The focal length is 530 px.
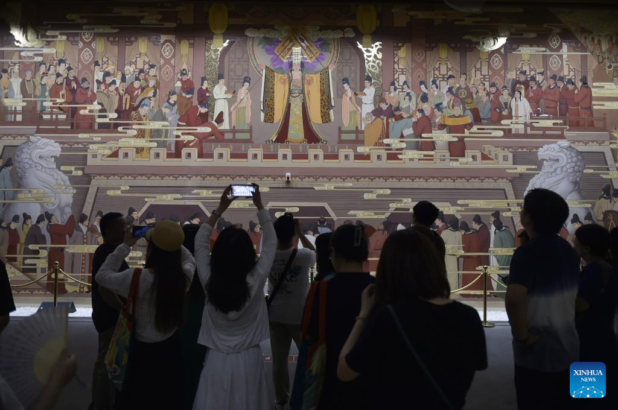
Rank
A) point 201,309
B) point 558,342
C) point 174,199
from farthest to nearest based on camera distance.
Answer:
1. point 174,199
2. point 201,309
3. point 558,342

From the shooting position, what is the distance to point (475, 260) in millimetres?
10016

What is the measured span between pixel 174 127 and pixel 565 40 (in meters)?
7.95

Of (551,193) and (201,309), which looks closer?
(551,193)

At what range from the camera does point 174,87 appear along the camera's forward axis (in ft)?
33.7

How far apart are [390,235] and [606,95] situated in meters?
10.6

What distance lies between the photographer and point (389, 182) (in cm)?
1027

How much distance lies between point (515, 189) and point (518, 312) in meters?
8.24

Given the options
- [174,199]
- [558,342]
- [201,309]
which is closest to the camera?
[558,342]

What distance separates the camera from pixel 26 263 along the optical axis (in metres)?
9.82

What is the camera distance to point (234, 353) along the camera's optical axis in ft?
9.88

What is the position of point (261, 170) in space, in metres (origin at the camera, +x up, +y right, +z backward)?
(0.66, -0.93, -10.19)

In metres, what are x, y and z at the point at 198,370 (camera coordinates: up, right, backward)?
(-1.14, -0.76, -3.63)

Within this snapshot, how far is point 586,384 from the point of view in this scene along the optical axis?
3.03 metres

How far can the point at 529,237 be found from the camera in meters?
3.21

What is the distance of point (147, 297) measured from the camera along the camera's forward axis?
300cm

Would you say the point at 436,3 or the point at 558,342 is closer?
the point at 558,342

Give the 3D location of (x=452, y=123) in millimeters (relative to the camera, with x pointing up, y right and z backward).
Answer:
(1606, 2827, -10352)

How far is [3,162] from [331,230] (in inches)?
252

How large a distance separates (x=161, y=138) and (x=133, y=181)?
38.5 inches

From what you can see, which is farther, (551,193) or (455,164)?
(455,164)

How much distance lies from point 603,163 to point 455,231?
10.9 feet

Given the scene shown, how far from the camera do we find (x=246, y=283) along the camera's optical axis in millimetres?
2959
